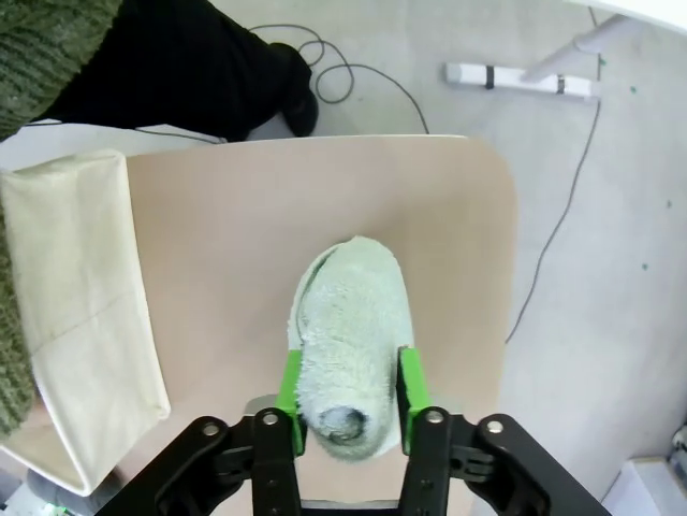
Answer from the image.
1. If I drew a straight line from the spot at pixel (392, 117) to the pale grey-green cone towel at pixel (350, 333), how long would it be? [meters] Answer in JSON.
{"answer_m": 1.097}
2. Guess how far the pale grey-green cone towel at pixel (350, 333) is from the lens. [meters] Answer in JSON.
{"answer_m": 0.132}
3. The spot at pixel (647, 96) and the spot at pixel (467, 230): which of them is farther from the lens? Answer in JSON.
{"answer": "spot at pixel (647, 96)"}
4. Which one's further back, the spot at pixel (23, 134) or the spot at pixel (242, 368)? Answer in JSON.
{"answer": "spot at pixel (23, 134)"}
